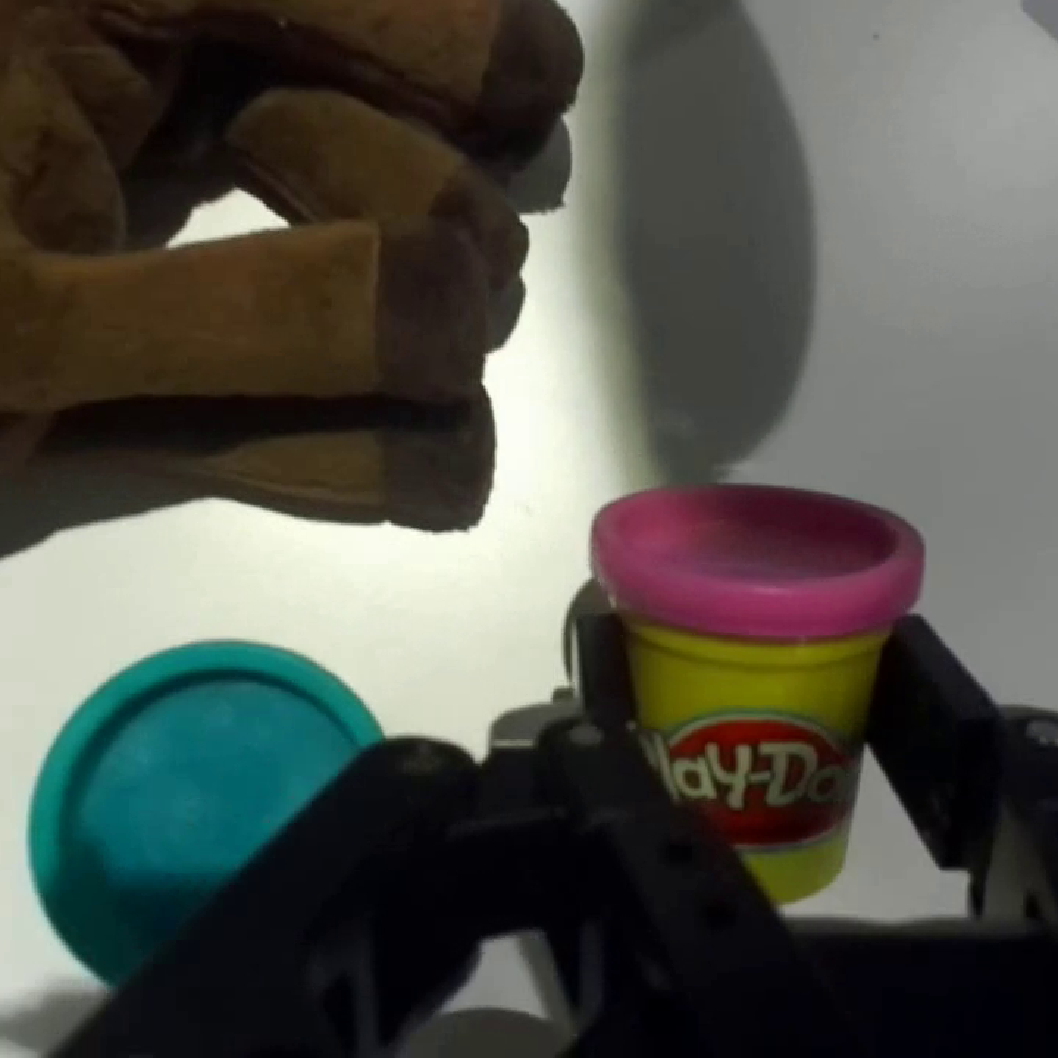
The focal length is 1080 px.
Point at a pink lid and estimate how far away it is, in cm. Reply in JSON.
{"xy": [760, 579], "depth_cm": 15.1}
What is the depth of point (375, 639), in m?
0.209
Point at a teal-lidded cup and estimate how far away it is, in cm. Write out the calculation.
Pixel: (191, 823)
Edges: (39, 902), (301, 655)
Size in pixels = √((301 - 39)² + (902 - 655)²) = 360 px
Physical size ≈ 4.8 cm
Distance = focal length · physical size / size in pixels = 1080 · 4.8 / 360 = 14.4 cm
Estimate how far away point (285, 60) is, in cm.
19.1
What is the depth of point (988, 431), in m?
0.227
